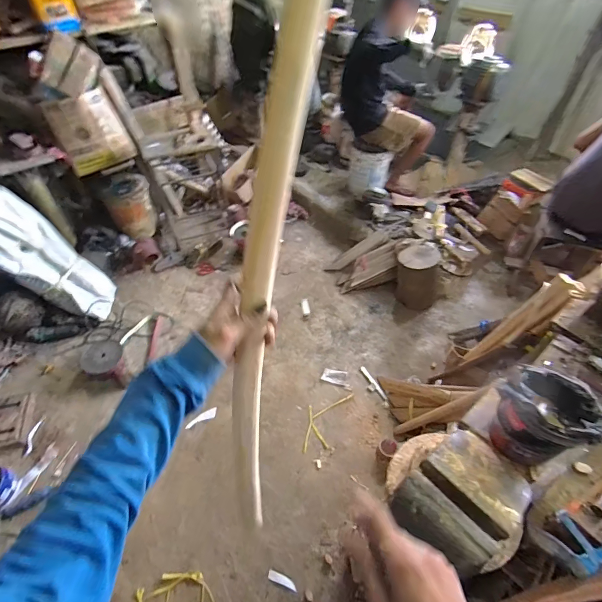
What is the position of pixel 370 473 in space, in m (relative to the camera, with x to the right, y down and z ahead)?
(0.297, 0.742, 1.418)

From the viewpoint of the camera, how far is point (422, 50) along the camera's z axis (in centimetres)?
205.6

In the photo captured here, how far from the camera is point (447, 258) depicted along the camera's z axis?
2224 mm

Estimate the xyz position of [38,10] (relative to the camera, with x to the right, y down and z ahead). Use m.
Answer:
(-1.354, -1.477, 1.944)

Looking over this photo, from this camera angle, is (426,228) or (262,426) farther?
(426,228)

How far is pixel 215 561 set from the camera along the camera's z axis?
1208 mm

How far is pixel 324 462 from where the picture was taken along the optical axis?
1.463 metres

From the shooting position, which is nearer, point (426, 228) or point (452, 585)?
point (452, 585)

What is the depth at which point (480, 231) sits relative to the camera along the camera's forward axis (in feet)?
7.637

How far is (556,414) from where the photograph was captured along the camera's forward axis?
570mm

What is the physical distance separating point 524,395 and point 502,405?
52 millimetres

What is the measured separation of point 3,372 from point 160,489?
42.73 inches

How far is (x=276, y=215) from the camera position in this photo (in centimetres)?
37.7

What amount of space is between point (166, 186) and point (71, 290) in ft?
3.060

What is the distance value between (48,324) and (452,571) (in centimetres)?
232.6

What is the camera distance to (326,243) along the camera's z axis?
2565 mm

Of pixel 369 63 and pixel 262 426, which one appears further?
pixel 369 63

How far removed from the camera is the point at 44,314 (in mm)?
1950

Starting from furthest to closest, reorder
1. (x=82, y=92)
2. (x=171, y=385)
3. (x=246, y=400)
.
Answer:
1. (x=82, y=92)
2. (x=246, y=400)
3. (x=171, y=385)

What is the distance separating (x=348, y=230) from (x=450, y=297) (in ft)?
2.931

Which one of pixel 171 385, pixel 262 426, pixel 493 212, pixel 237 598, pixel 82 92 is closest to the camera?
pixel 171 385

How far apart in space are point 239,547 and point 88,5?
113.38 inches

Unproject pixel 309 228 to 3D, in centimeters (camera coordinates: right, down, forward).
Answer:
(6.0, -51.4, 262.9)
